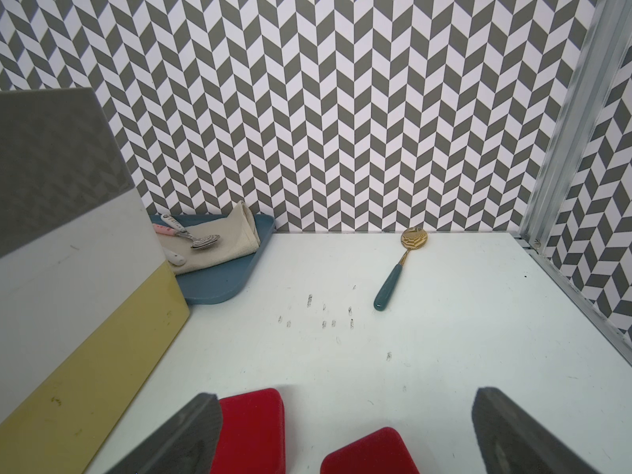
Which side edge, right or left, could the tray @ 218,288 reach with the shorter sideways trip? Answer: left
If this photo were cut into a left photo and a right photo, which one, left or right, would the tray @ 218,288 mostly be missing from? Answer: right
